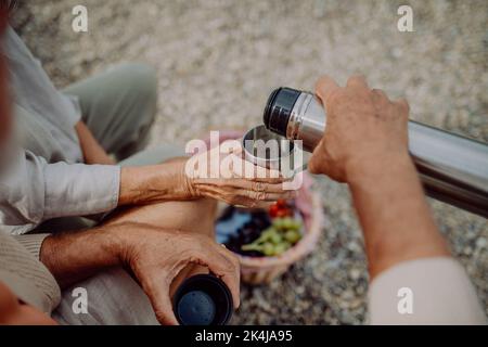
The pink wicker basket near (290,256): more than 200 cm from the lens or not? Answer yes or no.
No.

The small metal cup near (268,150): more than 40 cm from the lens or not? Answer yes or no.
Yes.

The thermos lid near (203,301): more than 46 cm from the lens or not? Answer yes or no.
Yes.

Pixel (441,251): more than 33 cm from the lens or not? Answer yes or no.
Yes.

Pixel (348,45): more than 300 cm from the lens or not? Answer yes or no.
No.

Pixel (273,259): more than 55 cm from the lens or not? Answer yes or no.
Yes.

